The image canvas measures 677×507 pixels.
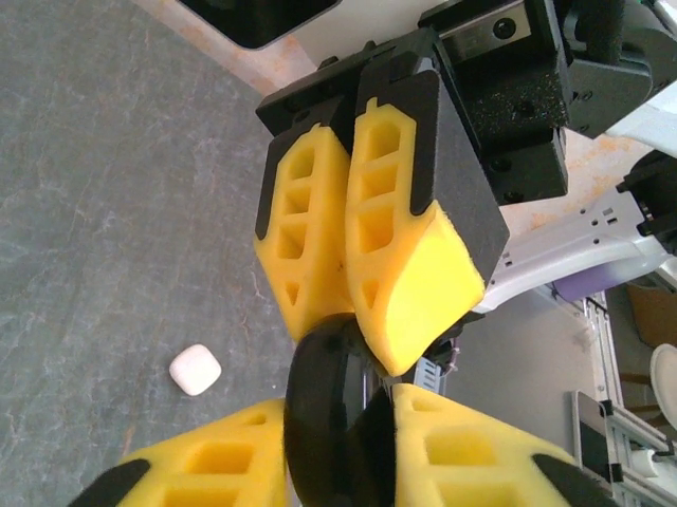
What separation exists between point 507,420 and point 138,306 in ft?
1.847

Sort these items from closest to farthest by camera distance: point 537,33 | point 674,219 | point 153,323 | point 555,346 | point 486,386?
point 537,33 < point 674,219 < point 153,323 < point 486,386 < point 555,346

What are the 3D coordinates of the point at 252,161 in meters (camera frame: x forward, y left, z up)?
(0.620, 0.121, 0.139)

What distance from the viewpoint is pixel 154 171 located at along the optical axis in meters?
0.527

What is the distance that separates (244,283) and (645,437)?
0.818 m

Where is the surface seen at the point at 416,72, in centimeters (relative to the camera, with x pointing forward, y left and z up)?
(10.5, -2.1, 4.6)

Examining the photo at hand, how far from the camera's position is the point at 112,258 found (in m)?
0.450

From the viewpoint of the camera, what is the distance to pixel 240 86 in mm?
681

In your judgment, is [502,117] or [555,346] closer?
[502,117]

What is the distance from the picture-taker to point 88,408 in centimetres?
37.9

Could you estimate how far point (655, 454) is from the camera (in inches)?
31.43

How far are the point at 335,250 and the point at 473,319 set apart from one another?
0.415 meters

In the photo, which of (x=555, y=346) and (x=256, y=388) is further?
(x=555, y=346)

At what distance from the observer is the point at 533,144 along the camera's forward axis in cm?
12.9

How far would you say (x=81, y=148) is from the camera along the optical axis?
19.30 inches

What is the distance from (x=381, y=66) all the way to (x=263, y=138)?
1.859ft

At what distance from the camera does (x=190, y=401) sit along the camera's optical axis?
16.80 inches
